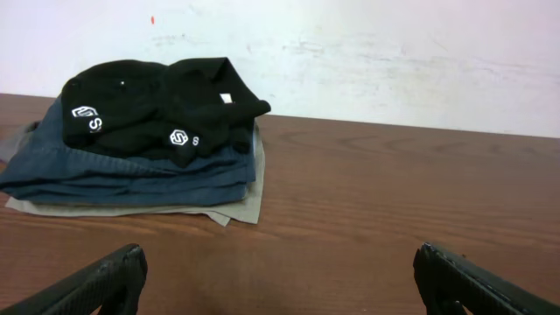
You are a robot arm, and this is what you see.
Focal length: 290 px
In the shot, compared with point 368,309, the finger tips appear higher.
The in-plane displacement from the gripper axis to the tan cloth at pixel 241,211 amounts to 5 centimetres to the left and 14 centimetres down.
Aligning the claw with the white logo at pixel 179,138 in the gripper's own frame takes 11 centimetres to the left and 5 centimetres down.
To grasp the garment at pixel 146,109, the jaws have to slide left.
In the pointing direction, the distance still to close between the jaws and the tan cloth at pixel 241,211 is 21 centimetres.
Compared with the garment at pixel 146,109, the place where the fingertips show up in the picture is lower.
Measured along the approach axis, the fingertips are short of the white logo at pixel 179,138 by 22 centimetres.
